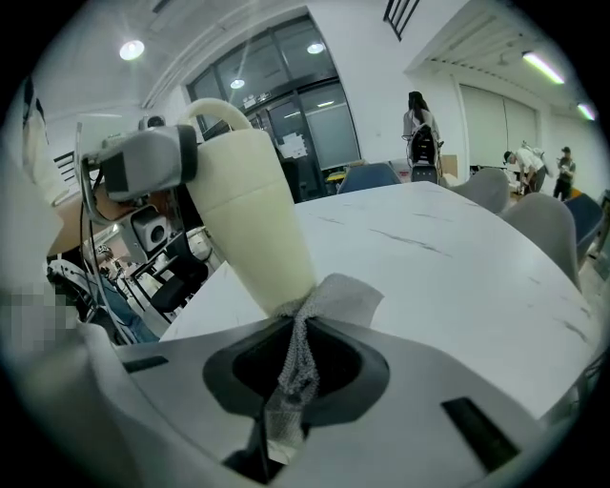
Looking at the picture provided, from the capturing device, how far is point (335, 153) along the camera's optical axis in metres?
2.61

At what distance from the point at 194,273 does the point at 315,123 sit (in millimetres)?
3205

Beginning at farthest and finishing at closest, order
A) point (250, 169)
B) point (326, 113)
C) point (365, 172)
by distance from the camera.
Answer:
1. point (326, 113)
2. point (365, 172)
3. point (250, 169)

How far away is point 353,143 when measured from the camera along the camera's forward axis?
7.899 feet

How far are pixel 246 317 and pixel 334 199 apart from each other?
506 mm

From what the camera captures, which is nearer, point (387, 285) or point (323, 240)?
point (387, 285)

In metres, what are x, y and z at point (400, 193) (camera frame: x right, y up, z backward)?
(0.333, 0.180, -0.413)

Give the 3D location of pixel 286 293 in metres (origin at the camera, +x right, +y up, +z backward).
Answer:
(-0.012, -0.036, -0.109)

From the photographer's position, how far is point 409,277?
162mm

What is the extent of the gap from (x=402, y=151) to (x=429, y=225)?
2919mm

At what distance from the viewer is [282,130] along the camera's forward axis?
8.208 ft

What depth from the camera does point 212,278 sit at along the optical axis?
310 mm

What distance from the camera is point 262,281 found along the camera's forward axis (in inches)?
4.16

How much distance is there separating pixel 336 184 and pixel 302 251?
2.94 metres

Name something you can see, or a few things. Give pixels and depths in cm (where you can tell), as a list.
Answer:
- tilted container (251, 220): 8.6 cm
- grey mesh cloth (324, 303)

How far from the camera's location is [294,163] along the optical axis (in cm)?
105.8

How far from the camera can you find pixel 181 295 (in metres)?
0.88

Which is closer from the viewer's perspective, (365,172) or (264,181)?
(264,181)
